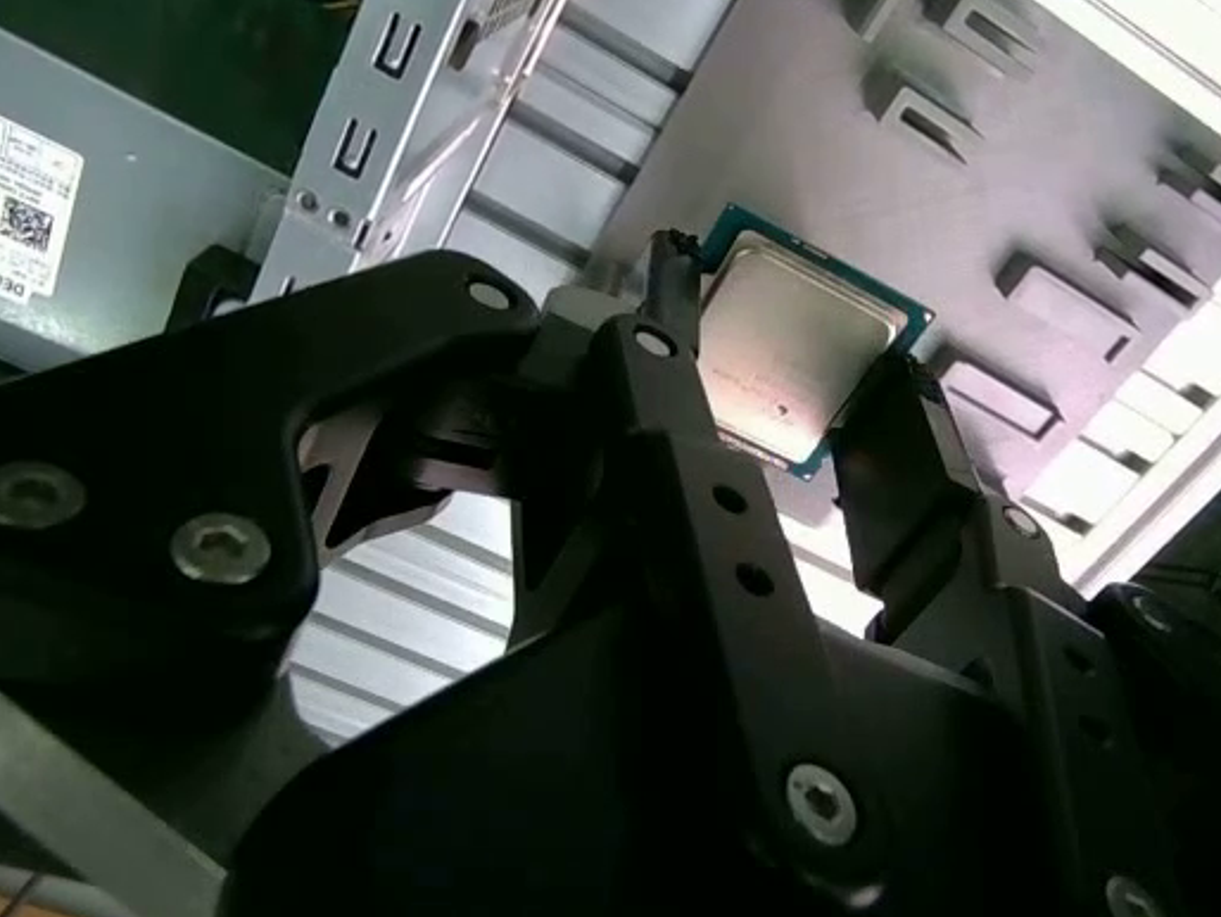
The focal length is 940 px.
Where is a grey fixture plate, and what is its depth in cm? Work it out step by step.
Pixel: (777, 131)
Endpoints: (702, 59), (1169, 329)
Size in pixels = √((1169 - 702)² + (329 - 59)²) = 539 px
Physical size ≈ 21.4 cm
Depth = focal length × physical size / size in pixels = 940 × 21.4 / 539 = 37.3 cm
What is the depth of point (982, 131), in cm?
34.4
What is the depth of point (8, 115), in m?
0.194
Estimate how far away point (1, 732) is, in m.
0.065
